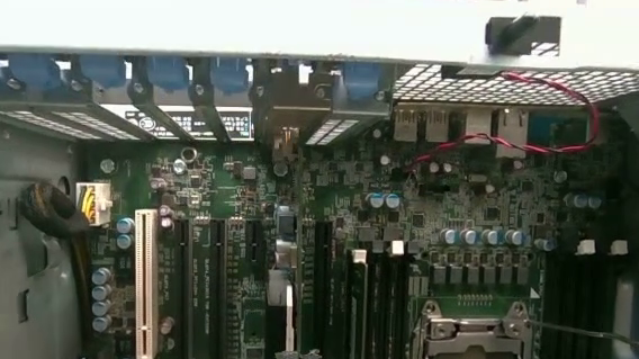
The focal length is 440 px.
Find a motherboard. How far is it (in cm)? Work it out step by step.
Position in the image: (360, 254)
Opposite edges: (93, 266), (545, 278)
Size in the image = √((545 − 93)² + (278 − 266)²) = 452 px
Actual size ≈ 27.4 cm
Depth = focal length × actual size ÷ size in the image = 440 × 27.4 ÷ 452 = 26.7 cm
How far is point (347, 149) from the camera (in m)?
0.261
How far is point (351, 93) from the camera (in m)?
0.147
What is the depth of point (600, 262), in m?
0.270
